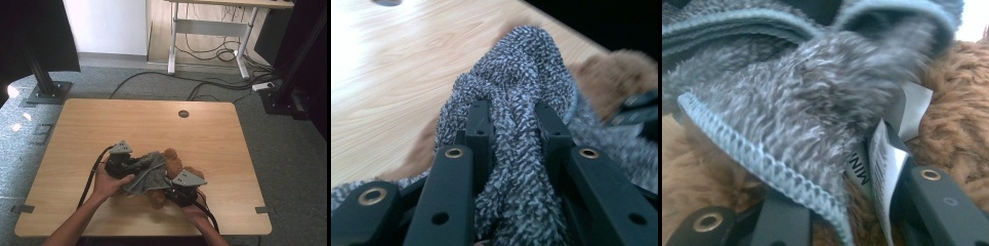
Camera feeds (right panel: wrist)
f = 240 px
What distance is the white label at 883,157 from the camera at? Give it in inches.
3.1 in.

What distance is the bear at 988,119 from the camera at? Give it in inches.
3.3 in.

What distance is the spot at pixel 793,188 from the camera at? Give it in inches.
2.6 in.

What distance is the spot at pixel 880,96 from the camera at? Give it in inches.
3.1 in.

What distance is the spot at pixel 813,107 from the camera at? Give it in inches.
3.0 in.

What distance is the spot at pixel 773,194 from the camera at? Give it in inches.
2.6 in.

